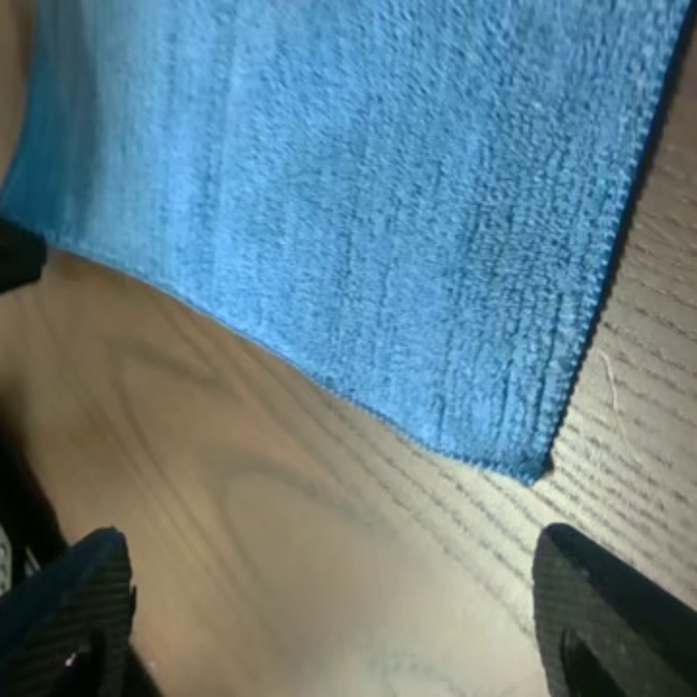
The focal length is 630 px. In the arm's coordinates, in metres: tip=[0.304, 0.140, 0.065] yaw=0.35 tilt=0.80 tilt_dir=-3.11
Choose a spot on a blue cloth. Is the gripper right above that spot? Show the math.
Blue cloth: at (349, 165)
Spot straight below the gripper: (550, 449)
Offset right in the image ≈ -0.067 m
Offset up in the image ≈ 0.068 m
Image right, in the arm's axes = (cos(yaw), sin(yaw)) = (cos(0.35), sin(0.35)) = (0.939, 0.343)
Image up, in the arm's axes = (-sin(yaw), cos(yaw)) = (-0.343, 0.939)
Move = offset right × image right + offset up × image up = -0.067 × (0.939, 0.343) + 0.068 × (-0.343, 0.939) = (-0.086, 0.041) m
Target = tip + move = (0.304, 0.140) + (-0.086, 0.041) = (0.218, 0.181) m
Distance to move = √((-0.086)² + 0.041²) = 0.095 m
Lined up (within 0.02 m)? 0.095 ≥ 0.02, so no
